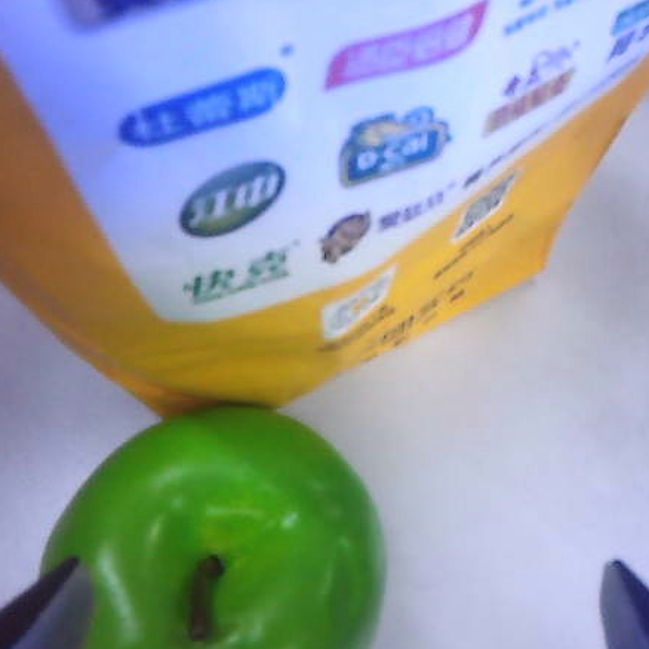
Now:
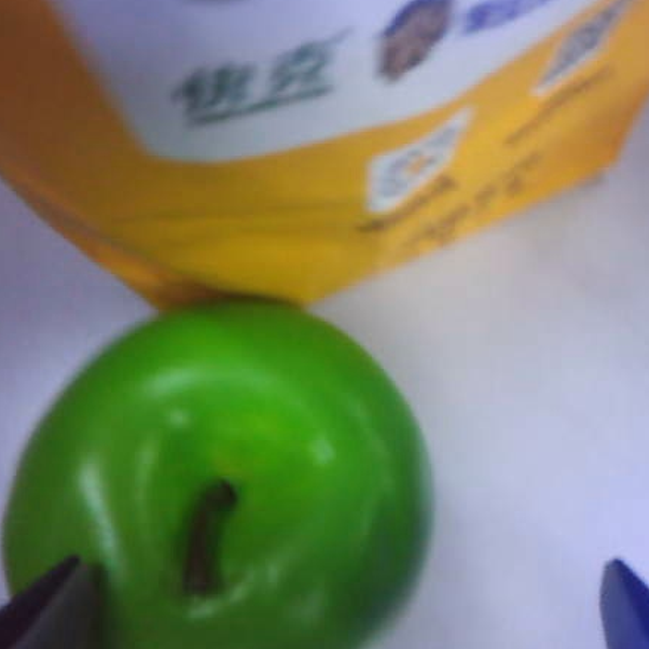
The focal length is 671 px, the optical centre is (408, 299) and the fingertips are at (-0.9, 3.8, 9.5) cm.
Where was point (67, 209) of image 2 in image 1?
[102, 353]
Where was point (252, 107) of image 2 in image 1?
[236, 289]
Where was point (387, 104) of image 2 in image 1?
[330, 275]
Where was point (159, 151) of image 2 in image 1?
[172, 318]
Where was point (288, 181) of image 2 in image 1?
[262, 326]
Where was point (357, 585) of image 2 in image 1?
[324, 628]
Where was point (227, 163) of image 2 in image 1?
[219, 320]
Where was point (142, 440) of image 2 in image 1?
[148, 524]
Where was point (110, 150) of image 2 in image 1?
[134, 319]
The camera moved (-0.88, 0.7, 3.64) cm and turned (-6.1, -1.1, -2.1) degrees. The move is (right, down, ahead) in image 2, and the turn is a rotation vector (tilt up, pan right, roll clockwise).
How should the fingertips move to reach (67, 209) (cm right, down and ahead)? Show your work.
Match in image 1: (102, 353)
Lens distortion: small
Corrected for the turn = (102, 353) rotated by (6.1, 1.1, 2.1) degrees = (118, 270)
Shift in y = 270 - 209 = 61 px
Pixels from centre = 270 - 299 = -29 px
Depth = (focal length * move down - pixels from centre * move ahead) / shift = (671 * 0.7 - (-29) * 3.64) / 61 = (469.7 - (-105.56)) / 61 = 575.26 / 61 = 9.4 cm
Right of the camera = (x - centre x) * depth / focal length = (67 - 408) * 9.4 / 671 = -4.8 cm
Down from the camera = (y - centre y) * depth / focal length = (209 - 299) * 9.4 / 671 = -1.3 cm
From the fingertips = (right, down, depth) - fingertips = (-4.8, -1.3, 9.4) - (-0.9, 3.8, 9.5) = (-3.9, -5.1, -0.1) cm
Would the fingertips close on that exact spot? no
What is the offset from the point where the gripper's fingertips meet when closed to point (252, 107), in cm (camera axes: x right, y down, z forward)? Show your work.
Match in image 1: (236, 289)
Lens distortion: small
Corrected for the turn = (236, 289) rotated by (6.1, 1.1, 2.1) degrees = (250, 211)
Shift in y = 211 - 107 = 104 px
Pixels from centre = 211 - 299 = -88 px
Depth = (focal length * move down - pixels from centre * move ahead) / shift = (671 * 0.7 - (-88) * 3.64) / 104 = (469.7 - (-320.32)) / 104 = 790.02 / 104 = 7.6 cm
Right of the camera = (x - centre x) * depth / focal length = (252 - 408) * 7.6 / 671 = -1.8 cm
Down from the camera = (y - centre y) * depth / focal length = (107 - 299) * 7.6 / 671 = -2.2 cm
From the fingertips = (right, down, depth) - fingertips = (-1.8, -2.2, 7.6) - (-0.9, 3.8, 9.5) = (-0.9, -6.0, -1.9) cm
Would the fingertips close on that exact spot? no
